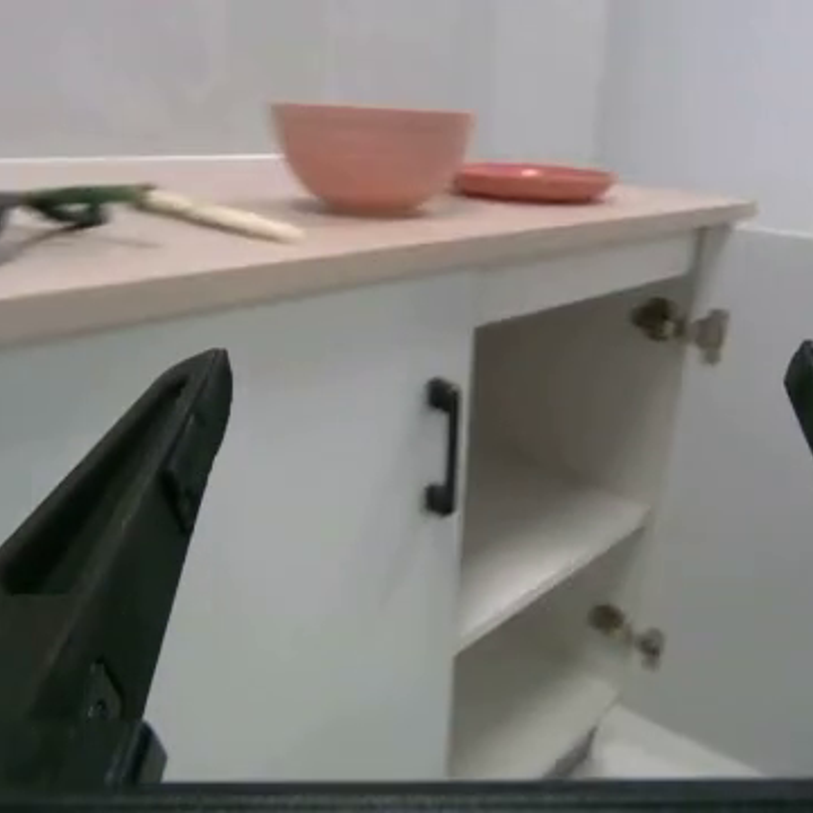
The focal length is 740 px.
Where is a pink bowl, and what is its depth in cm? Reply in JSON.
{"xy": [371, 156], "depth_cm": 49.6}
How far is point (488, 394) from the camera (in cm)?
100.1
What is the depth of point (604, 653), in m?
0.999
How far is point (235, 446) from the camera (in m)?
0.405
